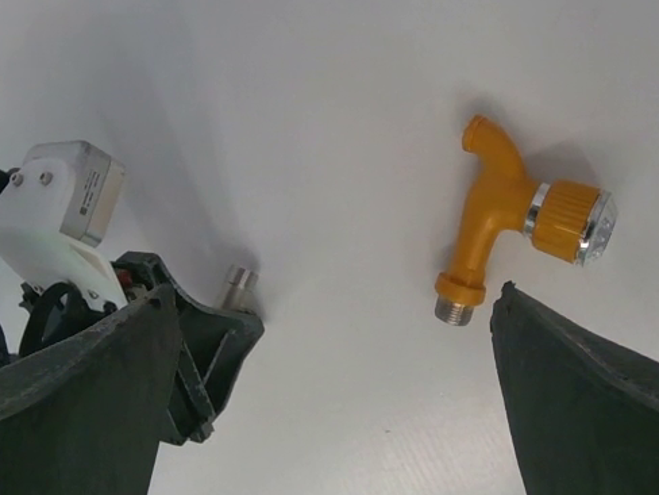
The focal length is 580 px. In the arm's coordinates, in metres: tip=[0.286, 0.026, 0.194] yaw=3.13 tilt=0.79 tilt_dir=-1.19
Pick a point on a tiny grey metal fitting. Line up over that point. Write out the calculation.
Tiny grey metal fitting: pixel (454, 314)
Going straight down, the gripper lands at: (459, 205)
Gap right in the picture ~ 0.004 m
Gap up in the picture ~ -0.056 m
Picture right, in the arm's axes = (cos(yaw), sin(yaw)) = (cos(3.13), sin(3.13)) = (-1.000, 0.012)
Picture up, in the arm's axes = (-sin(yaw), cos(yaw)) = (-0.012, -1.000)
Move = gap right * picture right + gap up * picture up = 0.004 * (-1.000, 0.012) + (-0.056) * (-0.012, -1.000) = (-0.003, 0.056) m
Goal = tip + move = (0.286, 0.026) + (-0.003, 0.056) = (0.283, 0.082) m
Distance to move = sqrt((-0.003)**2 + 0.056**2) = 0.056 m
Lined up already (within 0.02 m)? 0.056 >= 0.02, so no
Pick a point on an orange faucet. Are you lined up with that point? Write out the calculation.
Orange faucet: pixel (562, 213)
Going straight down, the gripper lands at: (459, 205)
Gap right in the picture ~ 0.054 m
Gap up in the picture ~ 0.004 m
Picture right, in the arm's axes = (cos(yaw), sin(yaw)) = (cos(3.13), sin(3.13)) = (-1.000, 0.012)
Picture up, in the arm's axes = (-sin(yaw), cos(yaw)) = (-0.012, -1.000)
Move = gap right * picture right + gap up * picture up = 0.054 * (-1.000, 0.012) + 0.004 * (-0.012, -1.000) = (-0.054, -0.003) m
Goal = tip + move = (0.286, 0.026) + (-0.054, -0.003) = (0.232, 0.023) m
Distance to move = sqrt((-0.054)**2 + (-0.003)**2) = 0.054 m
Lined up (within 0.02 m)? 0.054 >= 0.02, so no
